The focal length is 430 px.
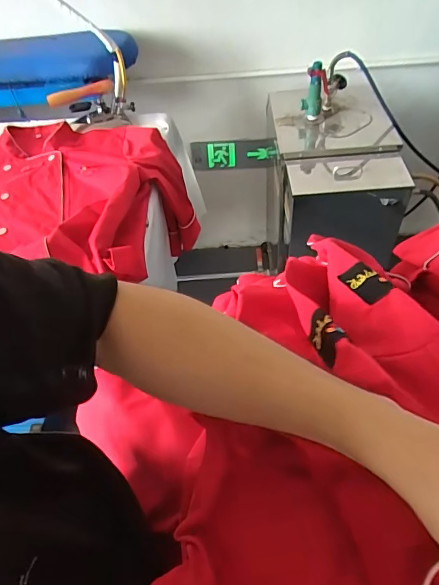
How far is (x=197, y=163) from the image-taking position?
5.412 feet

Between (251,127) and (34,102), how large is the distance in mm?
705

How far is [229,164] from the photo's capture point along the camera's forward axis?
1.64m

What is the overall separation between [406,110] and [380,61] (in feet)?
0.72

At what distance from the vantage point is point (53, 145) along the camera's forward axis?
3.508 feet

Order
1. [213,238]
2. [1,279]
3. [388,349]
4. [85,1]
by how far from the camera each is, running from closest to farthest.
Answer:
[1,279], [388,349], [85,1], [213,238]

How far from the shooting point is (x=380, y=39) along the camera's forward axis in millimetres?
1250

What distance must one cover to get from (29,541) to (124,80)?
112.3cm

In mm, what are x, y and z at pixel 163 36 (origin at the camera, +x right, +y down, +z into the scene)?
(-164, -754, 1224)

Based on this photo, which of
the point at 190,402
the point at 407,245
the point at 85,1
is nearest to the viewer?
the point at 190,402

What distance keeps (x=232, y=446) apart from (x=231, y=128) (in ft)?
4.45

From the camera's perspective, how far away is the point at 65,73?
3.658 ft

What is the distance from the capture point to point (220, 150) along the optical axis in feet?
5.18

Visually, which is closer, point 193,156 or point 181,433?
point 181,433

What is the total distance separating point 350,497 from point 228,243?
5.515 feet

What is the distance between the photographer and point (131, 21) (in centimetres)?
124.8

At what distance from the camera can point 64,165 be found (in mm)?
999

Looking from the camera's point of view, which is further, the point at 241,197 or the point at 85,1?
the point at 241,197

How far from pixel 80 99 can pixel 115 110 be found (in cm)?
9.6

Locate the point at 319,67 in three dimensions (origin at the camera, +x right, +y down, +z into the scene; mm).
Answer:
(244, -548, 1014)

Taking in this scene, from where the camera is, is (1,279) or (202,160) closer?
(1,279)

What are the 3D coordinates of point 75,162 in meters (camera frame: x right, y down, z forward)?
(-0.341, -0.310, 0.999)

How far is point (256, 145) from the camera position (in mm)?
1549
